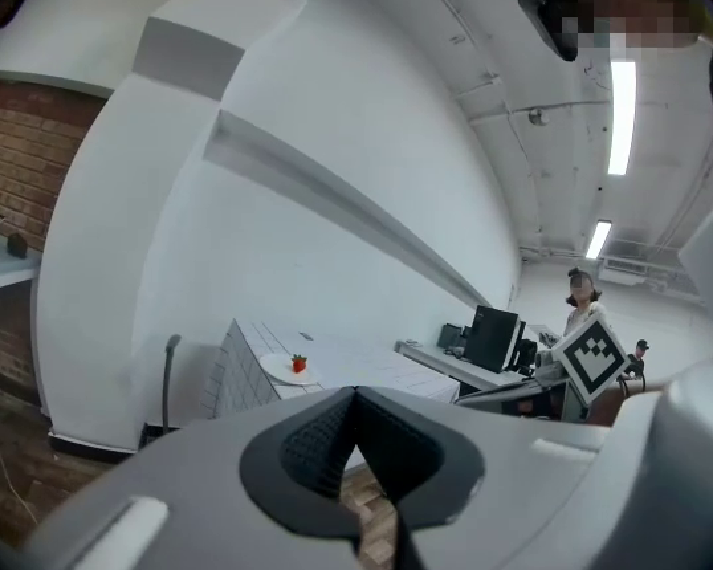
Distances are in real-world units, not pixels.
What distance separates the spot at (509, 347) from the spot at (460, 220)?
Answer: approx. 3.7 ft
What distance separates the spot at (403, 320) from the spot at (517, 210)?
Answer: approx. 9.0 ft
What distance separates the spot at (294, 163) from the spot at (476, 130)?
Answer: approx. 6.8 ft
Need to know how much deeper the spot at (498, 162) is than the spot at (403, 320).
Answer: approx. 1.6 ft
Is the spot at (460, 220) at a shallower depth than the spot at (517, 210)? Reply YES or NO.
Answer: YES
